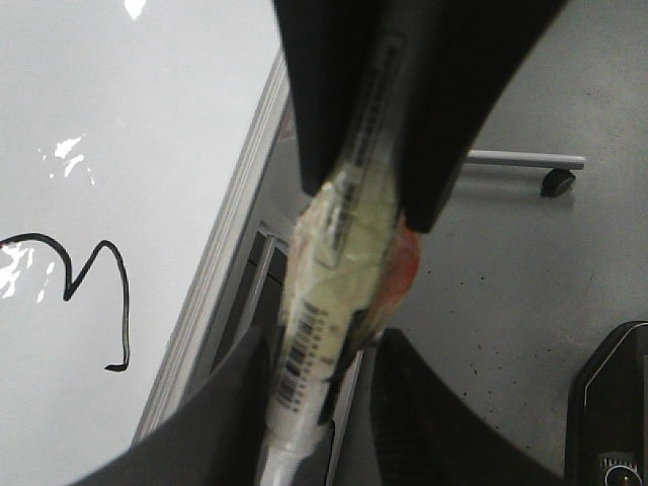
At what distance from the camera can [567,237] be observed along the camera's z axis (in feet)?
3.47

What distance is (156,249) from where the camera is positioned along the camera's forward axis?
289mm

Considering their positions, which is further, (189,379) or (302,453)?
(189,379)

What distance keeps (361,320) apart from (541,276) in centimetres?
104.6

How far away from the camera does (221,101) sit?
0.32m

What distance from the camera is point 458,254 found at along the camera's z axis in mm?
1120

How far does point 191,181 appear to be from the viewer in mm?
306

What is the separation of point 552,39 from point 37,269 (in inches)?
52.33

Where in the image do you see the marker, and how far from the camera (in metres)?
(344,244), 0.091 metres

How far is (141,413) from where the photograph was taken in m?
0.27

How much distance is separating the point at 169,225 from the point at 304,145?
0.732 feet

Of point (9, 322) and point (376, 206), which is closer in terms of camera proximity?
point (376, 206)

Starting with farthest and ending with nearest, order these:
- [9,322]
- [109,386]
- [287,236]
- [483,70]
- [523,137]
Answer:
[523,137]
[287,236]
[109,386]
[9,322]
[483,70]

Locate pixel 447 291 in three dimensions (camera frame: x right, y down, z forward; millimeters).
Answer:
(268, 150, 1095)

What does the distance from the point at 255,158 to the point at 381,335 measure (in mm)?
234

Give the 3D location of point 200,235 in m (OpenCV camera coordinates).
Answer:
(-0.075, 0.008, 0.305)

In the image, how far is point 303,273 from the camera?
9.7 cm

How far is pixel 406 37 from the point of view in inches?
3.16
